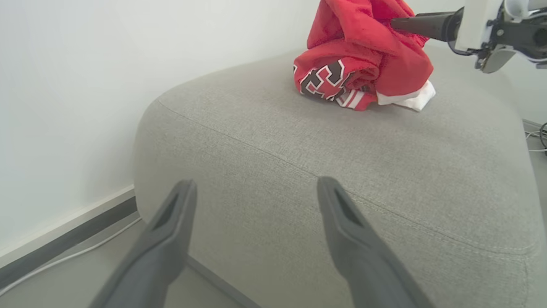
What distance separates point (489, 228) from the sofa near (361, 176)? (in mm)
Approximately 125 mm.
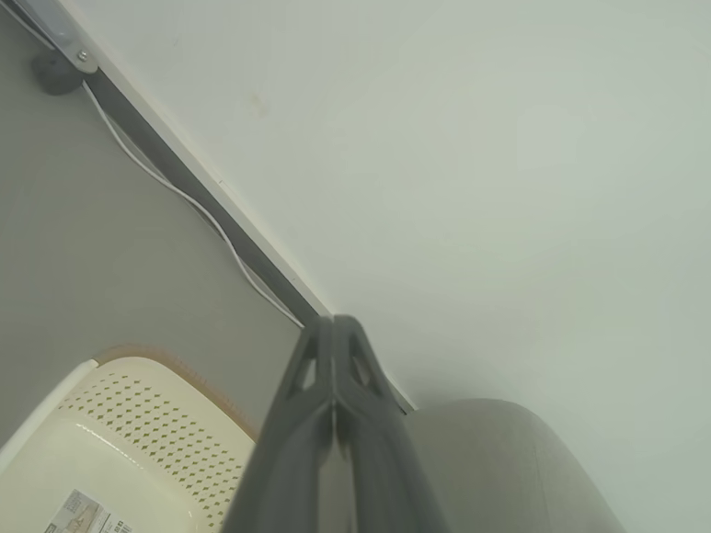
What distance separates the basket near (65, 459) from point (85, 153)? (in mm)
Approximately 426 mm.
